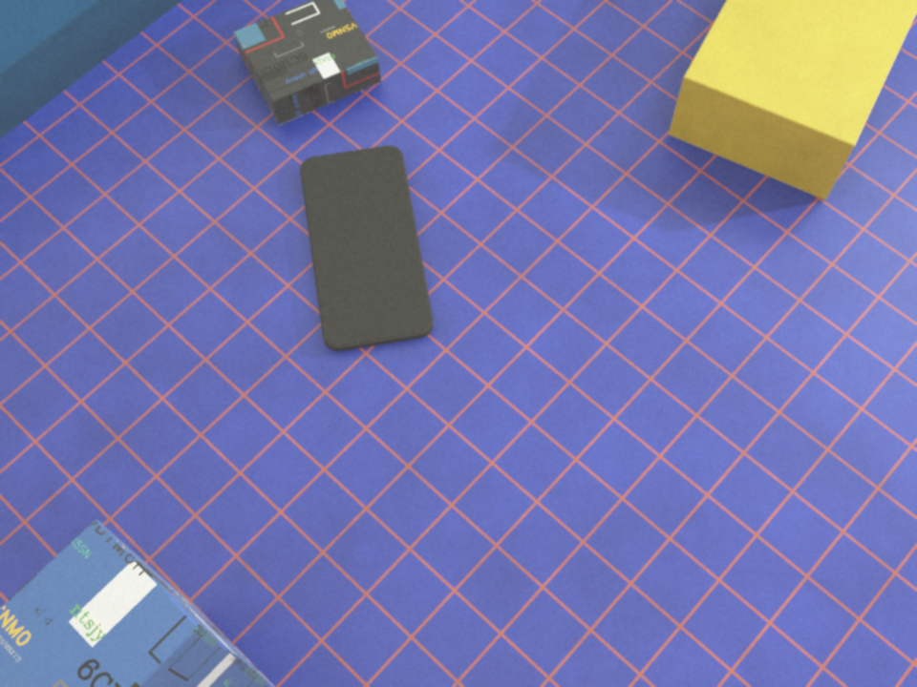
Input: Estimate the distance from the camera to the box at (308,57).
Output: 0.795 m
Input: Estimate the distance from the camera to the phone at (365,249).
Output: 0.751 m
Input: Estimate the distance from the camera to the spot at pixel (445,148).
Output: 0.795 m
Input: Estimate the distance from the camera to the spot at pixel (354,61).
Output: 0.793 m
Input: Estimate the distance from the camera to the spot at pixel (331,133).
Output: 0.802 m
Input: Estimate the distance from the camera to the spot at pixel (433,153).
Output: 0.794 m
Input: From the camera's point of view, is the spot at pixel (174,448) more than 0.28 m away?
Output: yes
